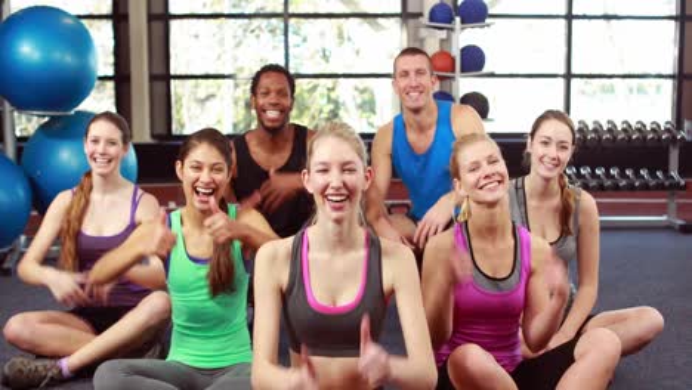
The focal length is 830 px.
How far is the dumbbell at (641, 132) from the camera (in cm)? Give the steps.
Edges: (639, 120), (639, 142)
True size ≈ 15.6 cm
Size in the image = 142 - 120 = 22 px
Distance from the camera = focal length * true size / size in the image = 830 * 15.6 / 22 = 588.5 cm
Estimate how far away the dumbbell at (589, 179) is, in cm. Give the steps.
Edges: (582, 166), (596, 189)
True size ≈ 19.2 cm
Size in the image = sqrt((596 - 582)^2 + (189 - 166)^2) = 27 px
Distance from the camera = focal length * true size / size in the image = 830 * 19.2 / 27 = 590.2 cm
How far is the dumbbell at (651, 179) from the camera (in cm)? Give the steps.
Edges: (639, 174), (664, 174)
True size ≈ 17.5 cm
Size in the image = 664 - 639 = 25 px
Distance from the camera = focal length * true size / size in the image = 830 * 17.5 / 25 = 581.0 cm
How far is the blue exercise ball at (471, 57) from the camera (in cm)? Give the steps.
Edges: (472, 44), (472, 72)
True size ≈ 20.7 cm
Size in the image = 72 - 44 = 28 px
Distance from the camera = focal length * true size / size in the image = 830 * 20.7 / 28 = 613.6 cm
